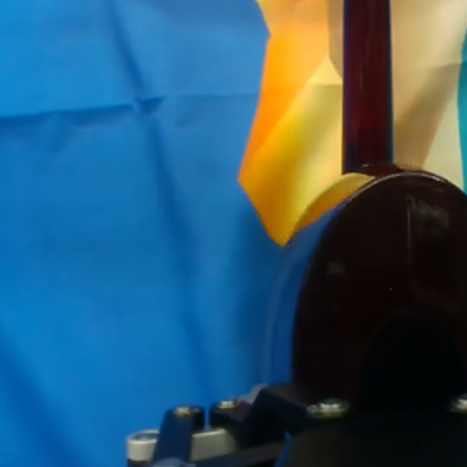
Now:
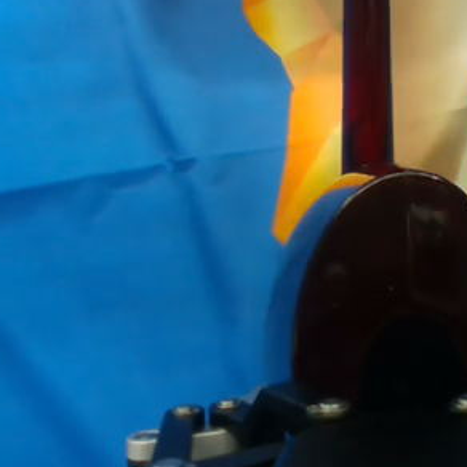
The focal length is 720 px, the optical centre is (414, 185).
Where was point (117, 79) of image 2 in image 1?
[89, 13]
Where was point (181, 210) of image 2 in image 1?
[145, 152]
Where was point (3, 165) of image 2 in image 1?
out of view
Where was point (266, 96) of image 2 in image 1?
[241, 42]
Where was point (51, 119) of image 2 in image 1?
[18, 50]
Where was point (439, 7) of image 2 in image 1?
out of view
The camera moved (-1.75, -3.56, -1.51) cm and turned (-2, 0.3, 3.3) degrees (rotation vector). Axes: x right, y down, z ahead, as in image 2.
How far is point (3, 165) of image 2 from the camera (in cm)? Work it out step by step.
Same point in image 1: out of view, so can't triangulate
Depth ≈ 38.8 cm
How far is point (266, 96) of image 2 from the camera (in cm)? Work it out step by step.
Same point in image 1: (241, 42)
Lens distortion: small
Corrected for the turn = (241, 42) rotated by (2, -0.3, -3.3) degrees = (227, 26)
Disparity in y = 26 - 96 = -70 px
Pixels from centre = 26 - 185 = -159 px
Depth = (focal length · move down - pixels from centre · move ahead) / disparity = (720 · (-3.56) - (-159) · (-1.51)) / (-70) = (-2563.2 - 240.09) / (-70) = -2803.29 / (-70) = 40.0 cm
